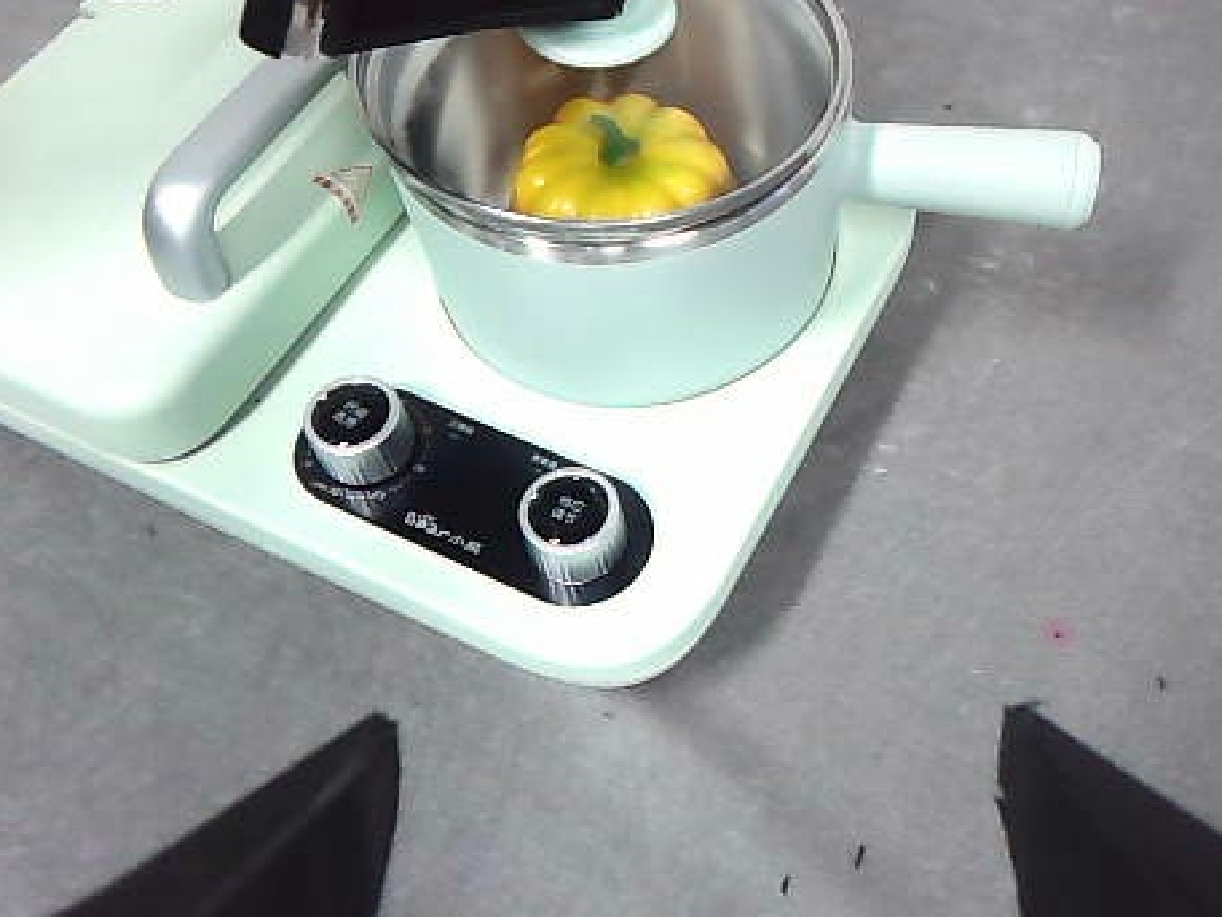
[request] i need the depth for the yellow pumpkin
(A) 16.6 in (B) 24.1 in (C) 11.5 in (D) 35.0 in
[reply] (A)
